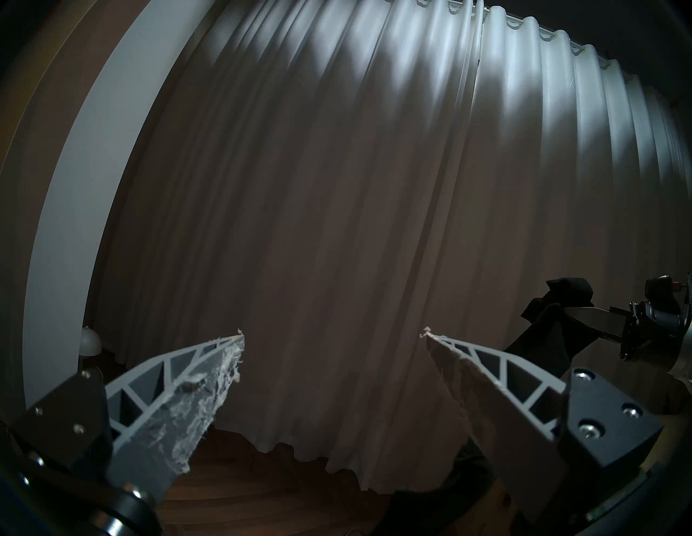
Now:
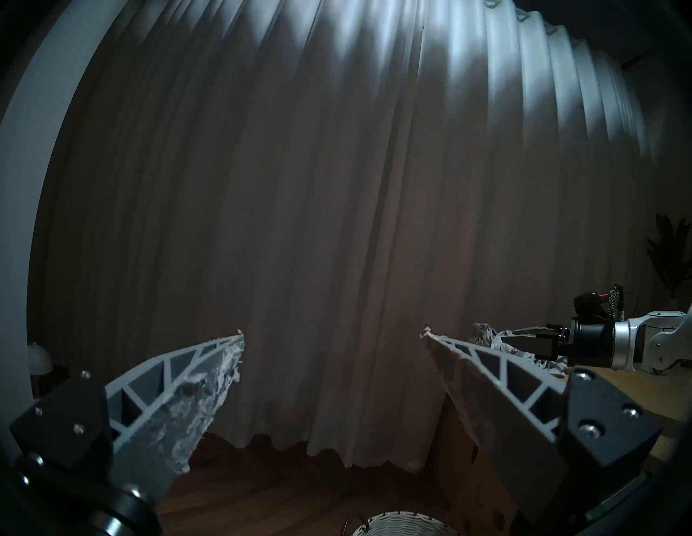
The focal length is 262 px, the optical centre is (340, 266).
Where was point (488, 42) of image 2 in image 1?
[543, 76]
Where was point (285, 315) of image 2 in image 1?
[322, 330]
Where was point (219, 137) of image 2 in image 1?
[279, 160]
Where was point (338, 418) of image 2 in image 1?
[361, 440]
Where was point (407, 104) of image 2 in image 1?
[459, 136]
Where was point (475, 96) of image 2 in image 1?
[528, 129]
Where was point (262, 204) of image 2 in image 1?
[312, 224]
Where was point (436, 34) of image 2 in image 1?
[491, 68]
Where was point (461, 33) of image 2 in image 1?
[516, 67]
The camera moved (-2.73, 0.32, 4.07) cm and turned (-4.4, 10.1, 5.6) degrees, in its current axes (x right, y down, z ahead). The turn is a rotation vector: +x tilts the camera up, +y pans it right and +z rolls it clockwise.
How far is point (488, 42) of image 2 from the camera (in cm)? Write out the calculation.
In image 1: (543, 76)
Lens distortion: too large to triangulate
Depth ≈ 124.1 cm
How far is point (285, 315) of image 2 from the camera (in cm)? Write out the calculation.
In image 1: (322, 330)
Lens distortion: small
Corrected for the turn = (322, 330) rotated by (4.4, -10.1, -5.6) degrees = (281, 314)
Parallax in x = 281 - 285 = -4 px, too small to triangulate
Depth ≈ 117.5 cm
